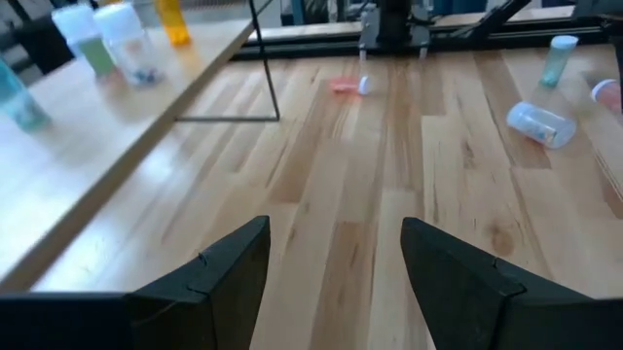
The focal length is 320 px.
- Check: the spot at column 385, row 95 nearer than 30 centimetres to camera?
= no
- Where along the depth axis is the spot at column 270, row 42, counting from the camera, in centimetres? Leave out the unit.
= 66.6
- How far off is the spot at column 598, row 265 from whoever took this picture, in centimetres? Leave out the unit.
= 25.2
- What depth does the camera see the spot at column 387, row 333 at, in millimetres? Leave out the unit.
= 239
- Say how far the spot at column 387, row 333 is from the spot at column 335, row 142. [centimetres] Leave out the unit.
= 24.4
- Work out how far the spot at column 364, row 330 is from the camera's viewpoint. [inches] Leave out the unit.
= 9.6
